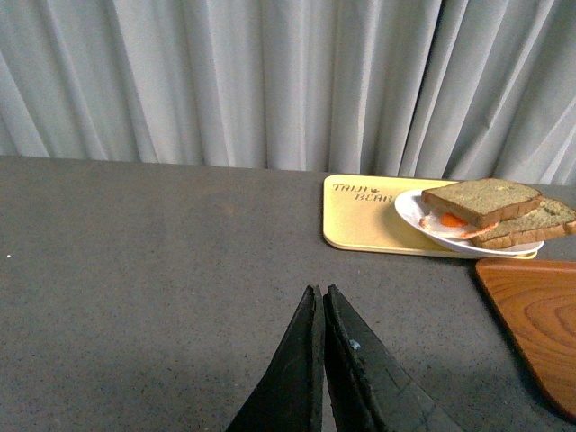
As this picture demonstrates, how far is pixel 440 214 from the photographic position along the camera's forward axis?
0.529 metres

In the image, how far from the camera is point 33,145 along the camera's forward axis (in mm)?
749

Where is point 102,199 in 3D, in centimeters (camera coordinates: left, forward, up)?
(33.3, 64.2, 3.9)

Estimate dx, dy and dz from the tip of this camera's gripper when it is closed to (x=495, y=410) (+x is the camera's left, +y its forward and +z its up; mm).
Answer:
(-173, 209, -144)

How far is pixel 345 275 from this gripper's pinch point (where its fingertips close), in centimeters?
36.7

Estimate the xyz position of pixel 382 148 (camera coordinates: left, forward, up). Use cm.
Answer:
(-18.7, 71.2, 14.5)

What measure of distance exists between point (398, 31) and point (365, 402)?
2.147ft

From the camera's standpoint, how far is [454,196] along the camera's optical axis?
0.518m

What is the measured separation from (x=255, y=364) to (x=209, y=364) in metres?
0.044

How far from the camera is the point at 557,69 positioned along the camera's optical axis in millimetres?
580

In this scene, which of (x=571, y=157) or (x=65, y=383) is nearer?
(x=65, y=383)

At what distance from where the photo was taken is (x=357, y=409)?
2.60 inches

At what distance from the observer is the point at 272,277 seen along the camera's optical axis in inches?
18.01

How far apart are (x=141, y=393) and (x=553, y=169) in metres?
0.797

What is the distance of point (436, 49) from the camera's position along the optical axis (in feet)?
1.888

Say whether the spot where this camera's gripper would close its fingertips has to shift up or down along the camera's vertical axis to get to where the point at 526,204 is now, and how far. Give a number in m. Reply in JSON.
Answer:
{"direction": "up", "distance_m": 0.043}

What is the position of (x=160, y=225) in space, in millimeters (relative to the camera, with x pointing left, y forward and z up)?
(199, 563, -7)

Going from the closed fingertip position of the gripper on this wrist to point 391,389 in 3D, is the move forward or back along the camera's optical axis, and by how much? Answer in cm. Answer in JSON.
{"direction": "back", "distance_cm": 3.9}

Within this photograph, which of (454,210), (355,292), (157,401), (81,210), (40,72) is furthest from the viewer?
(40,72)

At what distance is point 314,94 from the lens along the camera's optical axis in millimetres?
666

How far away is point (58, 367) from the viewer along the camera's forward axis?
34.3cm

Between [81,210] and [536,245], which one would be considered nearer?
[536,245]

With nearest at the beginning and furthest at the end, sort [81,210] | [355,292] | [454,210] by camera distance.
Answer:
[355,292] → [454,210] → [81,210]

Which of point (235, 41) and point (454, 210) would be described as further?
point (235, 41)

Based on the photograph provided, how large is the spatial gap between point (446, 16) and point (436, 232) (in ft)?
1.098

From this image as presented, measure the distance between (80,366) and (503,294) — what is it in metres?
0.472

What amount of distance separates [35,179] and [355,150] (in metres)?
0.639
